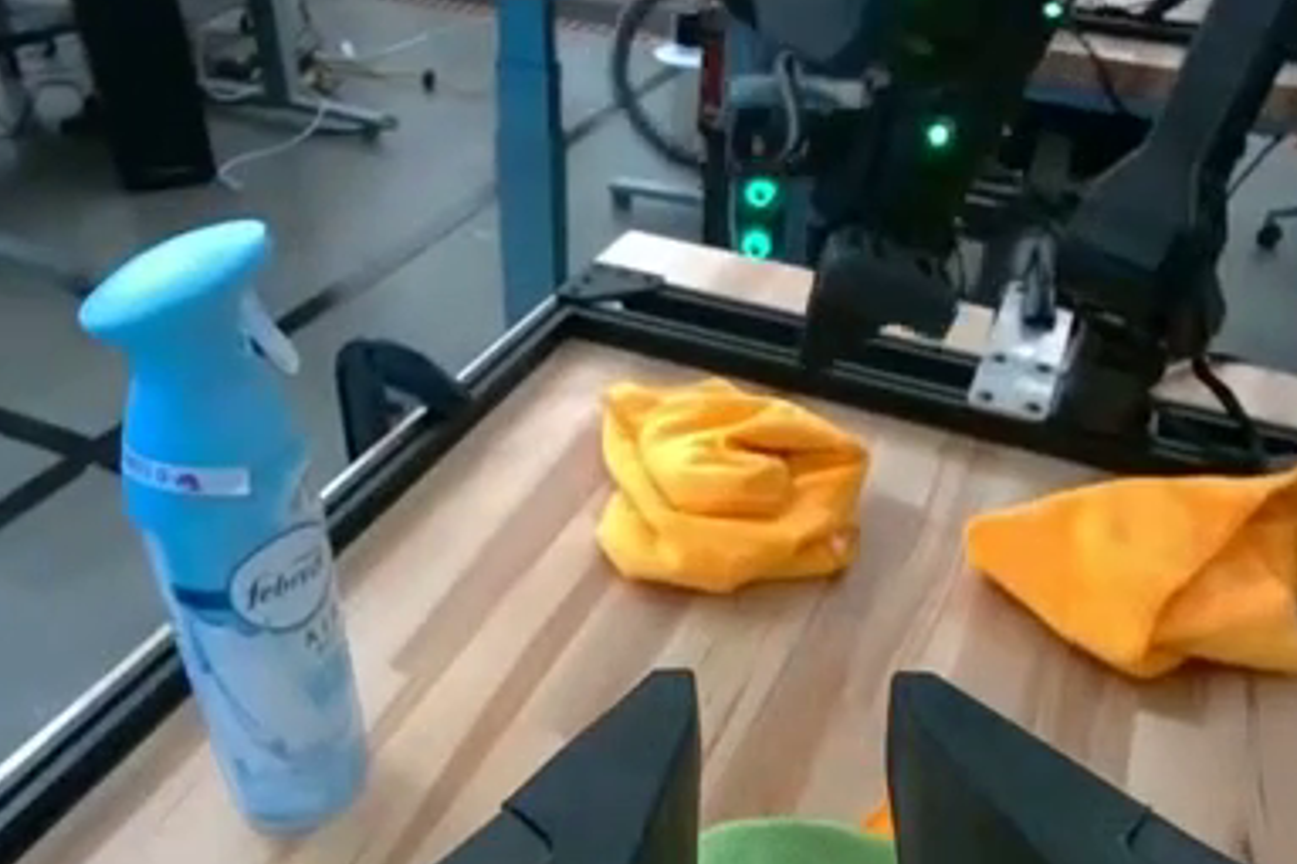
ok so the orange cloth at x=1166, y=567 and the white-and-blue bottle, which one is further away from the camera in this shot
orange cloth

Is the white-and-blue bottle small enough across to fit a 7cm opening? Return a boolean.
true

